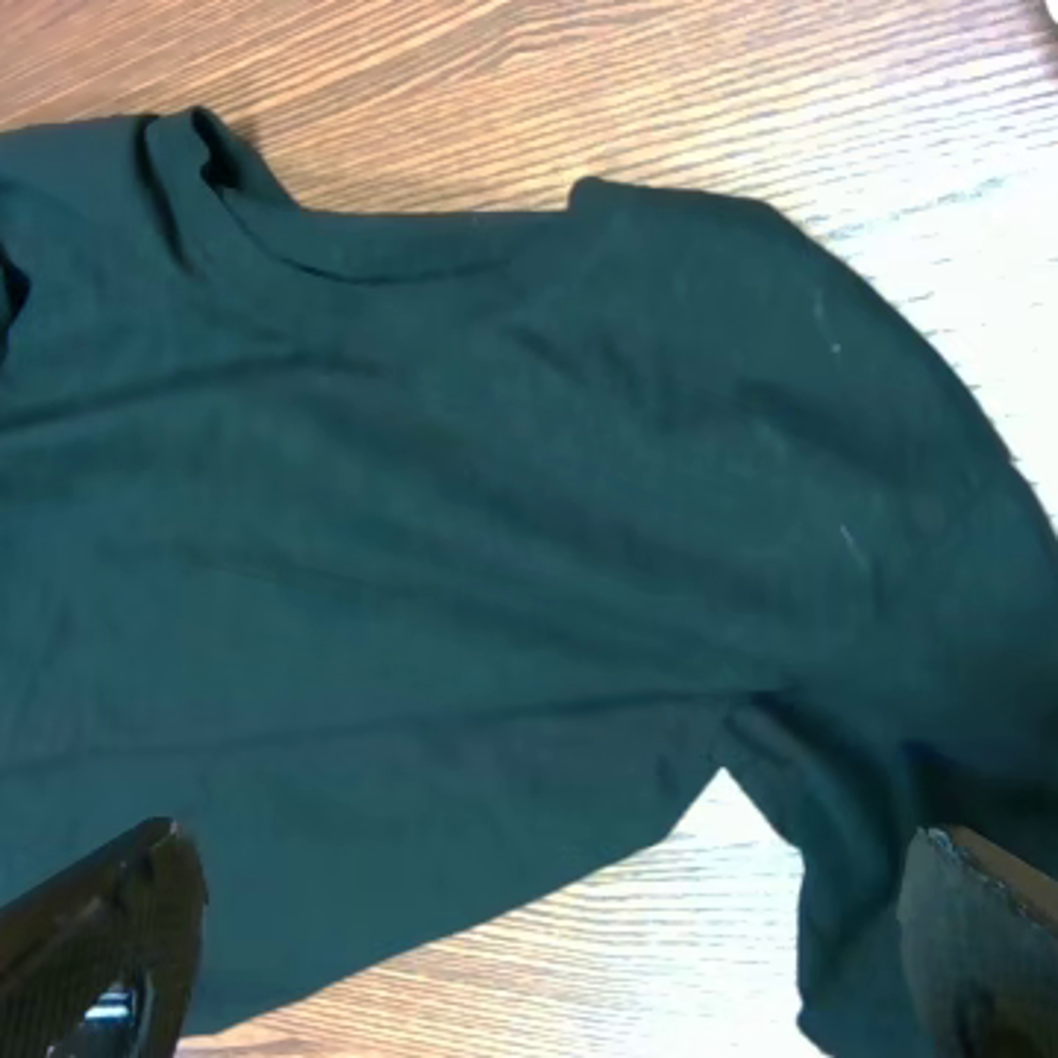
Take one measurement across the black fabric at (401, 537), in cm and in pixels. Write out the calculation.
Real span ≈ 27.8 cm
Endpoints: (387, 954), (413, 217)
Span in pixels = √((413 - 387)² + (954 - 217)²) = 737 px
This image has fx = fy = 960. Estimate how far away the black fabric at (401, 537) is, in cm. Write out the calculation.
Depth = focal length × real span / span in pixels = 960 × 27.8 / 737 = 36.2 cm
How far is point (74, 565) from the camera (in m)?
0.43
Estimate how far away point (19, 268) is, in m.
0.45
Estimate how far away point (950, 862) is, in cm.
8.5
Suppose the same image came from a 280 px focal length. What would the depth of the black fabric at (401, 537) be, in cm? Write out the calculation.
Depth = focal length × real span / span in pixels = 280 × 27.8 / 737 = 10.6 cm
